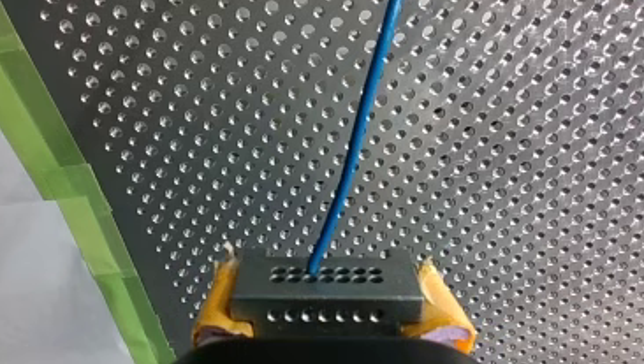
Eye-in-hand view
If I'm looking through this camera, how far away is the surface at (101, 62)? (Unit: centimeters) 37.9 centimeters
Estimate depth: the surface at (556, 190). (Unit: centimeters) 43.0 centimeters
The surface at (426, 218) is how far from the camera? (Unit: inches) 17.5 inches
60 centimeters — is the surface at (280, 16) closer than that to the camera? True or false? True
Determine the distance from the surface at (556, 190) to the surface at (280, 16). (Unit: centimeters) 25.7 centimeters
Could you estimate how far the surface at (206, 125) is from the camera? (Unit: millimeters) 404 millimeters
